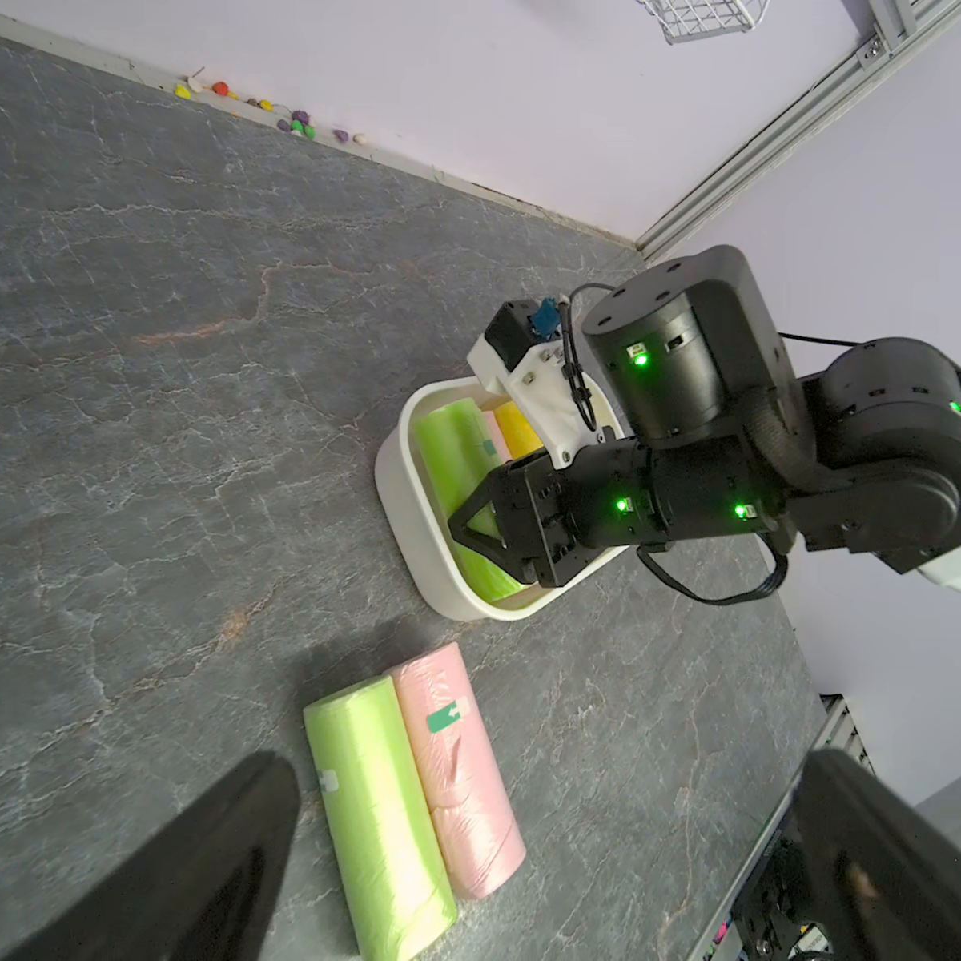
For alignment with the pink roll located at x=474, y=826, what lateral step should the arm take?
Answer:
3.5 centimetres to the left
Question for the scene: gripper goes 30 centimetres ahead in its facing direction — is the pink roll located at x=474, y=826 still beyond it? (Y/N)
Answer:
N
